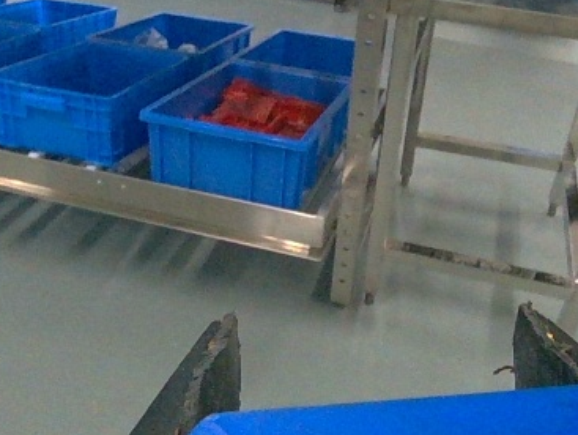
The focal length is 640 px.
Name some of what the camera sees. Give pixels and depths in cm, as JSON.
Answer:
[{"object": "blue bin", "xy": [82, 96], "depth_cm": 137.2}]

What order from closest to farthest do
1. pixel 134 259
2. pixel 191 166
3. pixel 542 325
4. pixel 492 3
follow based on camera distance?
1. pixel 542 325
2. pixel 492 3
3. pixel 191 166
4. pixel 134 259

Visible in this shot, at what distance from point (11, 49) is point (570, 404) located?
74.79 inches

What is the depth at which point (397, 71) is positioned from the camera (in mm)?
1220

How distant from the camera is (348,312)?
1587 mm

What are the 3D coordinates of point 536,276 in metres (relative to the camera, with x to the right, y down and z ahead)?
(0.563, 0.135, 1.427)

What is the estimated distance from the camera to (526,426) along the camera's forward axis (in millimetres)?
70

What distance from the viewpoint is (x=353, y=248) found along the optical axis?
1467mm

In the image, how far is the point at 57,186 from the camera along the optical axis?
1.441m

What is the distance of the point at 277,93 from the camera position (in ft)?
5.451

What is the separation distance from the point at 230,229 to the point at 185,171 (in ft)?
0.510

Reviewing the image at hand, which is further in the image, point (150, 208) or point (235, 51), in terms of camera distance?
point (235, 51)

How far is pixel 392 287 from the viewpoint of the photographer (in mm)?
1671

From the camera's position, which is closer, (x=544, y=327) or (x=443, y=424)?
(x=443, y=424)

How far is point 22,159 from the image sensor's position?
143.3 cm

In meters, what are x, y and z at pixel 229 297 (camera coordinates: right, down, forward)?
(-0.149, 0.201, 1.618)

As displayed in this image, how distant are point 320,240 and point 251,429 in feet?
4.064
